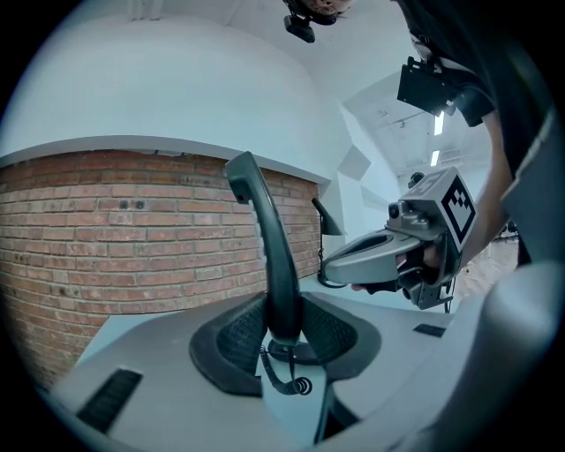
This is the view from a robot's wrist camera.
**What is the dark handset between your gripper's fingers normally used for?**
It is normally used for talking and listening on a telephone.

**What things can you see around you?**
A dark handset, a coiled cord, a table, a brick wall, a lamp, a person and another hand-held gripper.

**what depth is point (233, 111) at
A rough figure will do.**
49 cm.

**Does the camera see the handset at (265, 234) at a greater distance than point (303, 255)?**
No.

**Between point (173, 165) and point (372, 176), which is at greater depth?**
Point (372, 176).

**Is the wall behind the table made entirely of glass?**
No, it's brick and white.

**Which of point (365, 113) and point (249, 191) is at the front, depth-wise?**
Point (249, 191).

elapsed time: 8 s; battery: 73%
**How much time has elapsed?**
8 seconds

